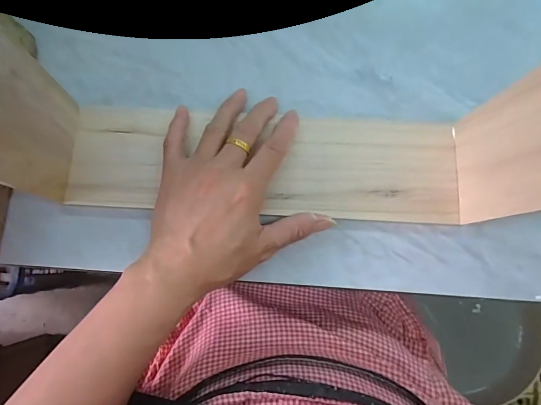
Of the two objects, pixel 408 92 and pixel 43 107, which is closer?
pixel 43 107

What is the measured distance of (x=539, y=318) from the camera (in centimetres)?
63.1

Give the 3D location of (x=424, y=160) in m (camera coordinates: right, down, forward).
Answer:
(0.129, -0.035, 0.317)

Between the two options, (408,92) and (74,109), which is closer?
(74,109)

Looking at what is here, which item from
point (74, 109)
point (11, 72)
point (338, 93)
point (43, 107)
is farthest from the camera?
point (338, 93)

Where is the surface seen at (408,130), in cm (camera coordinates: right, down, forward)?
(11.6, -6.0, 31.8)

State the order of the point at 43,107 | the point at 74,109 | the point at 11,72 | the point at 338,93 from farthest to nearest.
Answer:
the point at 338,93, the point at 74,109, the point at 43,107, the point at 11,72

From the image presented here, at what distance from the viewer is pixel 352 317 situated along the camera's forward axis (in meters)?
0.35

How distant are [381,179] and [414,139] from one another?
44mm

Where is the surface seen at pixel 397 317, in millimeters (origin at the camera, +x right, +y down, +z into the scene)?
(128, 117, 382)

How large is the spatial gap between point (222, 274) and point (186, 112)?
141 millimetres

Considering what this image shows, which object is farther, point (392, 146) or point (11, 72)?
point (392, 146)

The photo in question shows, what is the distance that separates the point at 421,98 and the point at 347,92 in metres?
0.07

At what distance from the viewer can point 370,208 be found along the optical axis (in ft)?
1.03

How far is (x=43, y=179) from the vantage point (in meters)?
0.27

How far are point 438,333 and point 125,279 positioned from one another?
888 mm

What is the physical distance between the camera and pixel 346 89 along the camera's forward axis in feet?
1.10

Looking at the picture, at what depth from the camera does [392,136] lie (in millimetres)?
316

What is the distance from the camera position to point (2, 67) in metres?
0.21

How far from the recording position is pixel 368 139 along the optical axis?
314 millimetres

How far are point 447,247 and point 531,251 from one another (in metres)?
0.07

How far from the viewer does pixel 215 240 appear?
0.859ft

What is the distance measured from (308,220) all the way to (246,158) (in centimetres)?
7.0
